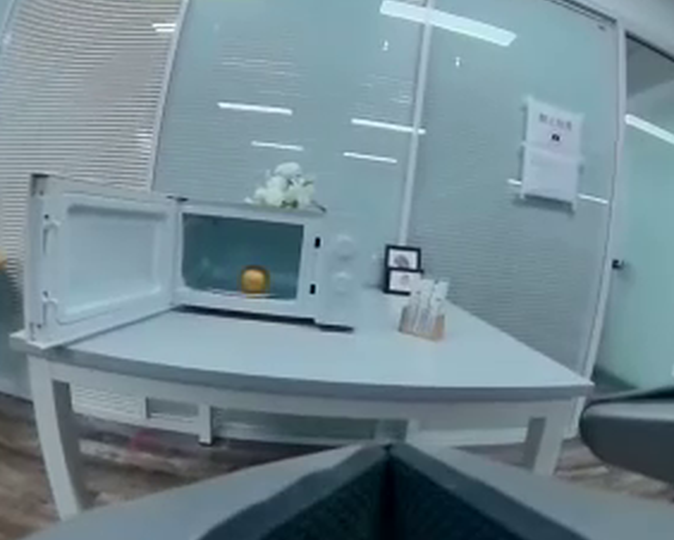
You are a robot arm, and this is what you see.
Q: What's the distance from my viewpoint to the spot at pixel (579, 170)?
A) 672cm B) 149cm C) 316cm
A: B
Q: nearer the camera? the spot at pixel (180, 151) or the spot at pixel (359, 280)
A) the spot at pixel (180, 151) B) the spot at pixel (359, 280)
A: B
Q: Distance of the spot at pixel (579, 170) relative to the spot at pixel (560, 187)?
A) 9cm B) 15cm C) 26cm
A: B
